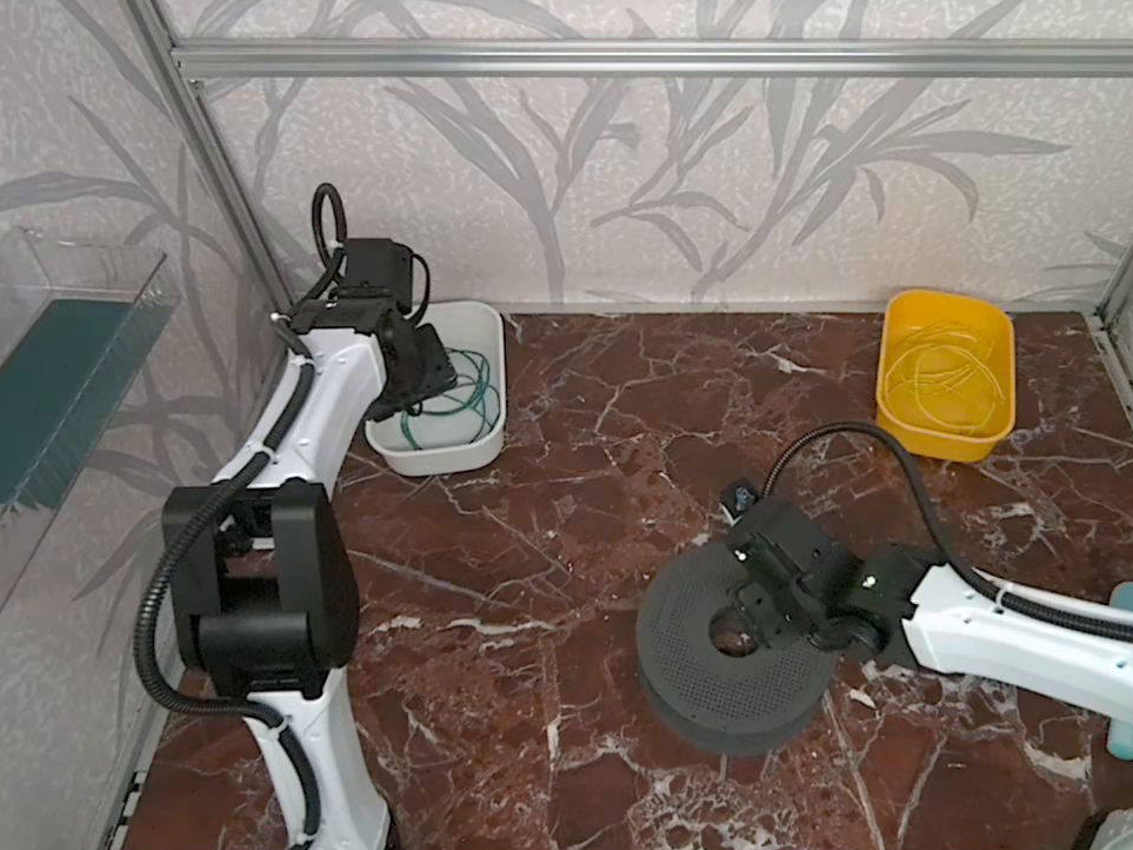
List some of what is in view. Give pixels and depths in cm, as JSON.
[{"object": "yellow cable coil", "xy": [951, 374], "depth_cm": 113.5}]
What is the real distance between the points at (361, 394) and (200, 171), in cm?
57.5
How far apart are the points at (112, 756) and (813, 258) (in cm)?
101.5
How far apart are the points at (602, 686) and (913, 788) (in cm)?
31.8
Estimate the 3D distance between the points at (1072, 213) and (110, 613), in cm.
124.6
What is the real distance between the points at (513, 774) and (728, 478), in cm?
41.2
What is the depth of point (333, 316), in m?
0.692
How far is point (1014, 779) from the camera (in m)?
0.838
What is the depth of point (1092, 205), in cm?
115.3
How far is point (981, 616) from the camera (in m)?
0.552
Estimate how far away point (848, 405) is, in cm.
113.9
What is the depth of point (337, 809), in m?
0.605
